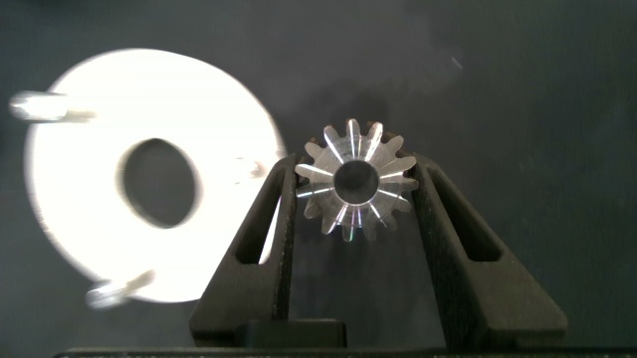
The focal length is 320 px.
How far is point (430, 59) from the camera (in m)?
0.161
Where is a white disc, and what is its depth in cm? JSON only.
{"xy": [160, 95], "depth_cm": 16.5}
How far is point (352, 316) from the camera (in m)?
0.187
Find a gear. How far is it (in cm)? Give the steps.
Pixel: (354, 188)
Edges: (351, 119), (360, 227)
Span in the image = sqrt((360 - 351)^2 + (227 - 119)^2) = 108 px
Physical span ≈ 3.6 cm
Distance from the camera = focal length * physical span / span in the image = 320 * 3.6 / 108 = 10.7 cm
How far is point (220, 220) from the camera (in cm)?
17.5
